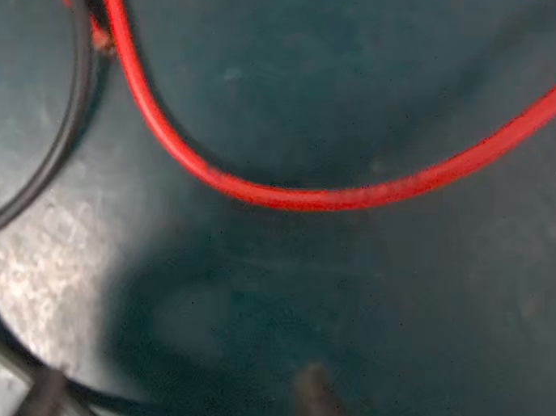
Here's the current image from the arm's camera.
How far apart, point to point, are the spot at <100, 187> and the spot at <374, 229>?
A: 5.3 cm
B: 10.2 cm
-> A: 5.3 cm
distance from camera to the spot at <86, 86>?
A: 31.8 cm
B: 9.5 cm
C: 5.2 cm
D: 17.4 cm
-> B: 9.5 cm
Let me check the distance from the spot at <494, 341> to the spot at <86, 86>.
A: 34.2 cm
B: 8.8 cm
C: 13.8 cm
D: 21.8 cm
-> B: 8.8 cm
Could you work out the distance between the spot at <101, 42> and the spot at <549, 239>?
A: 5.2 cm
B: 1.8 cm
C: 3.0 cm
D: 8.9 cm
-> D: 8.9 cm
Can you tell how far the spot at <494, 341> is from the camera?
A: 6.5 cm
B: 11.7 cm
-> B: 11.7 cm
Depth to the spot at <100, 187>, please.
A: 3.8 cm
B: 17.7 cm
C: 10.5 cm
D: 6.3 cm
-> C: 10.5 cm
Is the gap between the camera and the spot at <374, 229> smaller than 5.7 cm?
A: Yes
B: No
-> B: No
